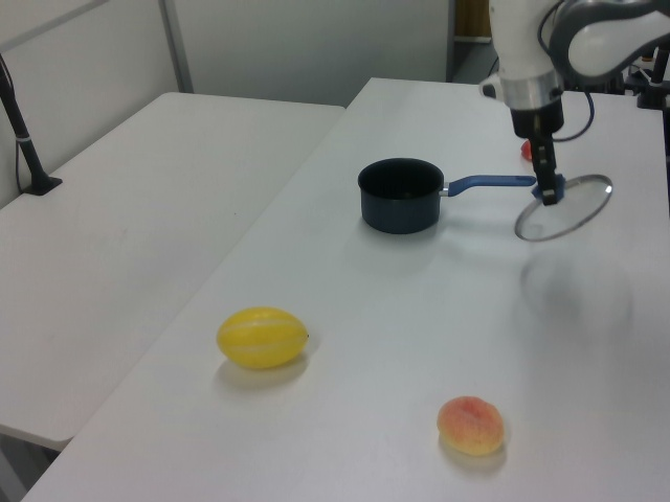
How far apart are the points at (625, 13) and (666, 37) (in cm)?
5.9
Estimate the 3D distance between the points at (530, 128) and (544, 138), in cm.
2.8
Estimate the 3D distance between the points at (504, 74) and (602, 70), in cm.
16.4
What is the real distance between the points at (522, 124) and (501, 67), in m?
0.09
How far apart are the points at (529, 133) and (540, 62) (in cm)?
11.3
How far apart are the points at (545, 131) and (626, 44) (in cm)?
20.3
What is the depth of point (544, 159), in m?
0.96
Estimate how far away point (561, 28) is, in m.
0.80
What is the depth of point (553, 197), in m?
1.02
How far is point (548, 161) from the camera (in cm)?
95.9
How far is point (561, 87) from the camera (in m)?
0.93
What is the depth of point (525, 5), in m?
0.85
